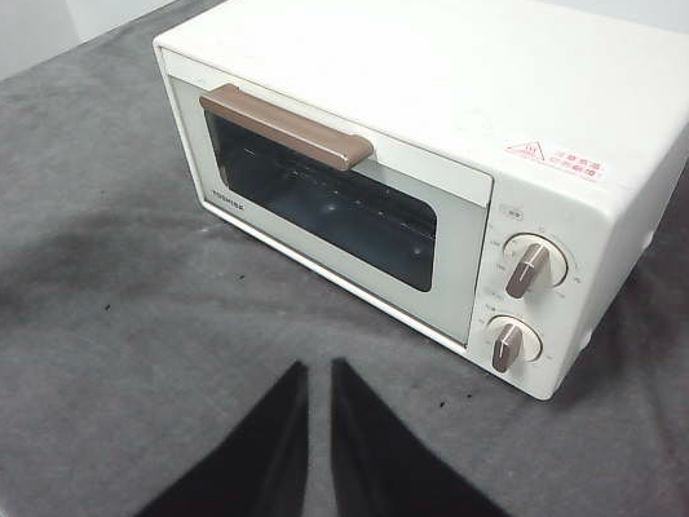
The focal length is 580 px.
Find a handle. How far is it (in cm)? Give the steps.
Position in the image: (322, 144)
Opposite edges: (279, 142), (291, 112)
Span in pixels = √((291 − 279)² + (142 − 112)²) = 32 px
True span ≈ 2.2 cm
Depth = focal length × true span / span in pixels = 580 × 2.2 / 32 = 39.9 cm
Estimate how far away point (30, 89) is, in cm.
82.5
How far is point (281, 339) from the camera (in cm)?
48.7
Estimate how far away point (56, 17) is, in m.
1.585
